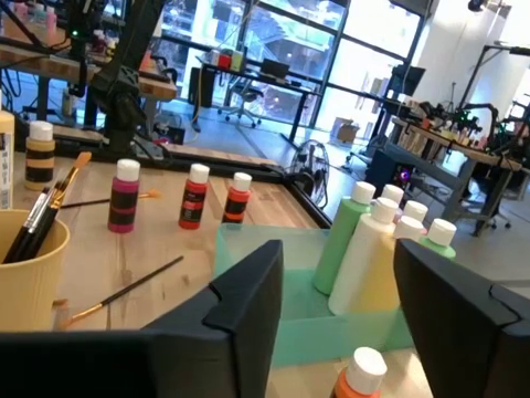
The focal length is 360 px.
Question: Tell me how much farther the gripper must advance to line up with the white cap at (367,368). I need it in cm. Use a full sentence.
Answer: Moving straight along its axis, the tool tip reaches the level of the white cap at (367,368) after 10.4 cm.

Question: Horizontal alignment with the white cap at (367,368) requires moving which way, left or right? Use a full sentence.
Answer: To center on the white cap at (367,368), the arm must translate right.

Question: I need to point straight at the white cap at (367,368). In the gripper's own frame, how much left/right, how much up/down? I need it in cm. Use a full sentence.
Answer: The alignment correction needed for the white cap at (367,368) in the gripper's frame is 2.9 cm to the right and 15.4 cm down.

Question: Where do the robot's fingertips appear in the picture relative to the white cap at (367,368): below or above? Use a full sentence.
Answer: In the picture, the robot's fingertips are above the white cap at (367,368).

